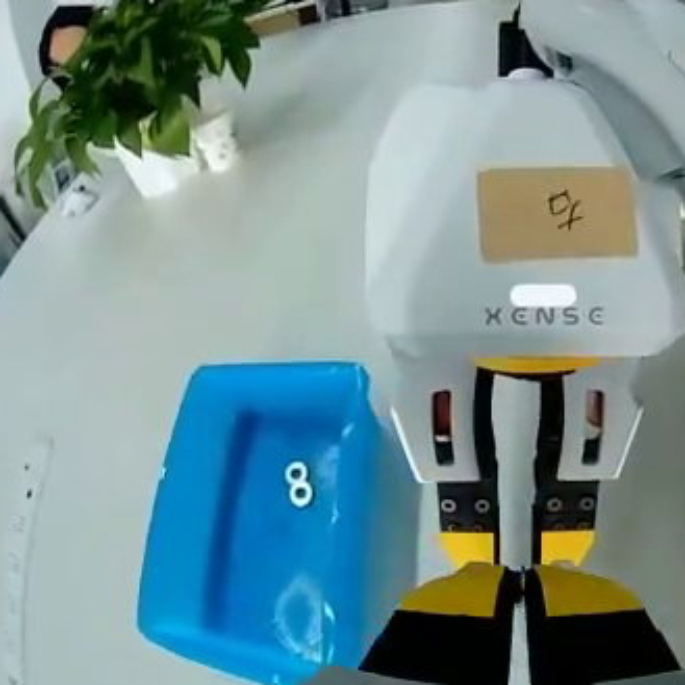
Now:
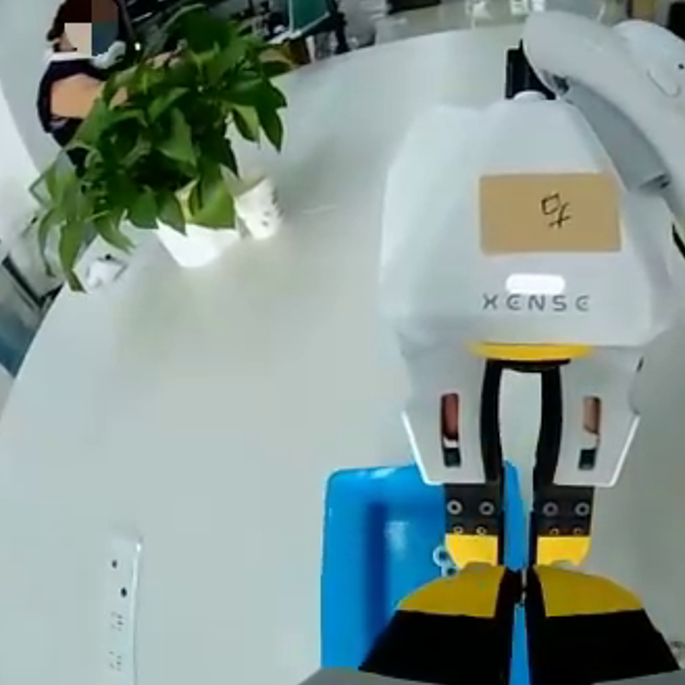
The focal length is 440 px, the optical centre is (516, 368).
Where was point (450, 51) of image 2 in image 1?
[453, 23]
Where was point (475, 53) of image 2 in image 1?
[476, 26]
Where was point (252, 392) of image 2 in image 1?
[171, 309]
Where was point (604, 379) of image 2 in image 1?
moved
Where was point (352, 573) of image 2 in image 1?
[205, 485]
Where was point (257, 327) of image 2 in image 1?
[191, 250]
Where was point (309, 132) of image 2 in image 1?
[286, 84]
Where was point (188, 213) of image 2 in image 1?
[147, 138]
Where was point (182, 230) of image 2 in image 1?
[139, 154]
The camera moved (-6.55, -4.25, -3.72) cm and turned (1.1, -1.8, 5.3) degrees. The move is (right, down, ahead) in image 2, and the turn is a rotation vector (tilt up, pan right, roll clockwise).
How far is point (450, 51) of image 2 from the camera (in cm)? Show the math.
Same point in image 1: (453, 23)
Lens distortion: too large to triangulate
Depth by eye ≈ 101.9 cm
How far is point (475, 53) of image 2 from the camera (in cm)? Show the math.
Same point in image 1: (476, 26)
Lens distortion: too large to triangulate
Depth by eye ≈ 97.2 cm
